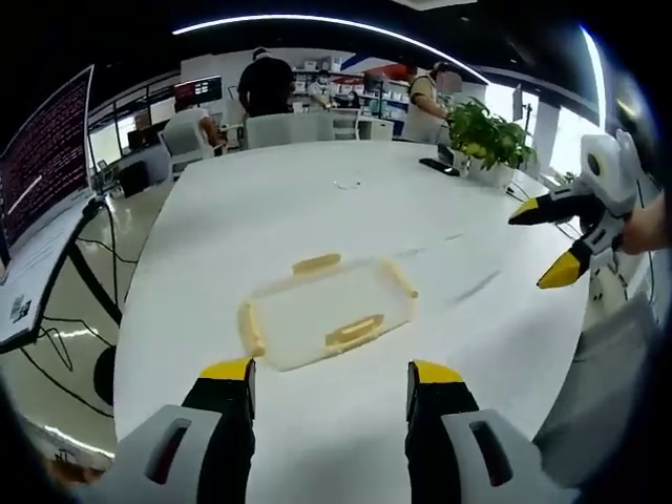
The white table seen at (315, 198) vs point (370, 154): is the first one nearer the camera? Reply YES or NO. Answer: YES
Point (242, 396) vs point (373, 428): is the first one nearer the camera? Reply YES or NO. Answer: YES
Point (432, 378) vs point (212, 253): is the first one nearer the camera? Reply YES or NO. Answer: YES
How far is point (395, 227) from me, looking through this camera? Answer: 37.7cm
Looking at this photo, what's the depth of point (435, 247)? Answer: 33.8cm
